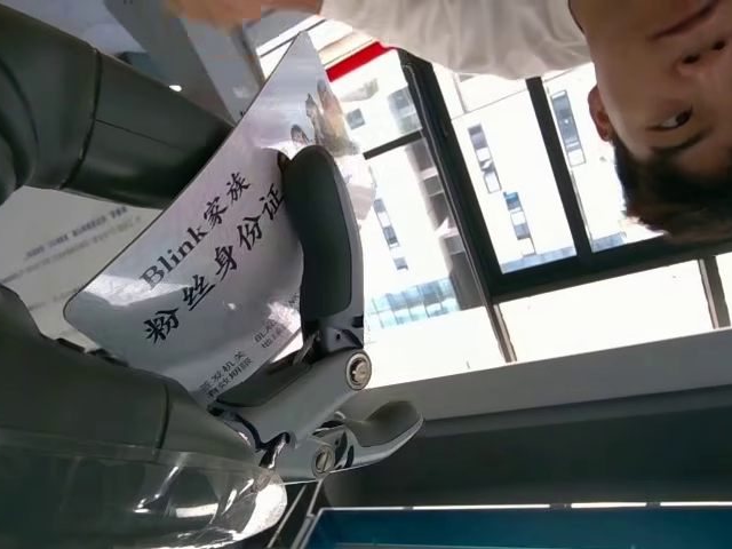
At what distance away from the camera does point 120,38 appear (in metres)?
2.605

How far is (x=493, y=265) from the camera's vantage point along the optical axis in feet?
11.468

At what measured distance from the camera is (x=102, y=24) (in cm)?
236.2

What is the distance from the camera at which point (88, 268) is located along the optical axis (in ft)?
11.070
